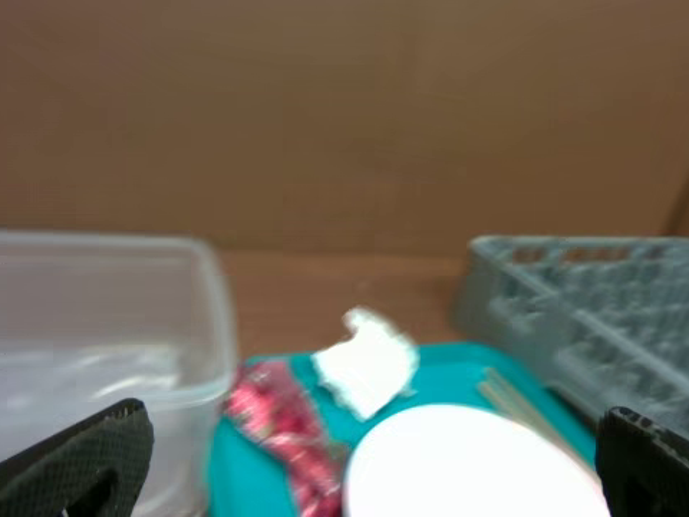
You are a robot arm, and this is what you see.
Prompt: Determine whether the crinkled red wrapper is positioned to the right of the gripper in the frame.
Response: no

Prompt: Is the crinkled red wrapper still farther away than 10 cm along the line the tool tip is pointing?
Response: yes

